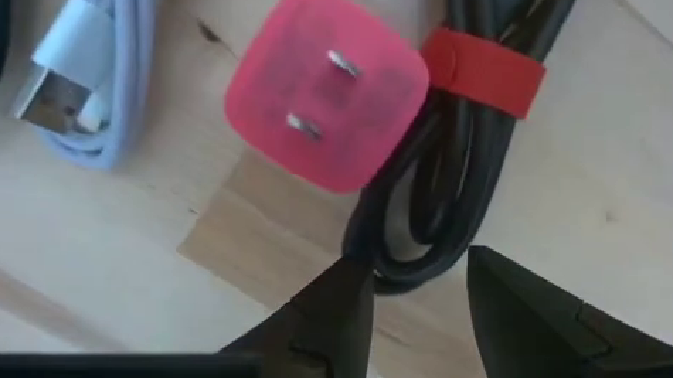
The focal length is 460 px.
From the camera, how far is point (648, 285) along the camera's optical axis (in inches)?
5.64

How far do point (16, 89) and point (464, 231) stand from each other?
0.123 m

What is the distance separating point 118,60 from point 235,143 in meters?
0.036

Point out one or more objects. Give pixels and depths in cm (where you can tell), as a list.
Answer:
- pink plug charger (327, 87): 9.1 cm
- red tie (482, 67)
- pale lavender USB cable (80, 67)

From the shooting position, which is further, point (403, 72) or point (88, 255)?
point (88, 255)

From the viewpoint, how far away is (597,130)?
0.430 feet

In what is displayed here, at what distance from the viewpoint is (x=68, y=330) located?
5.83 inches

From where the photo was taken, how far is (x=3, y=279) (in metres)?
0.144

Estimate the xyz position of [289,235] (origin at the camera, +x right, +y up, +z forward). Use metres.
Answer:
(-0.013, -0.014, 0.139)

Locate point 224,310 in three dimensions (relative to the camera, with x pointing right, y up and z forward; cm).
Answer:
(-3.4, -3.7, 14.6)

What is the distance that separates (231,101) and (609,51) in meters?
0.108

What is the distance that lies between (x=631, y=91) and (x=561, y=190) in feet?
0.117

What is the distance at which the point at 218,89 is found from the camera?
12.9cm

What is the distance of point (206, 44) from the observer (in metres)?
0.126

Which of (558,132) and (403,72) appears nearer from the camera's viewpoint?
(403,72)

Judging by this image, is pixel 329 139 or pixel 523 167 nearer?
pixel 329 139

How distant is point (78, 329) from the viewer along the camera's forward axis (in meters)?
0.148

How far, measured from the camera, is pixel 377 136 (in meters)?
0.091
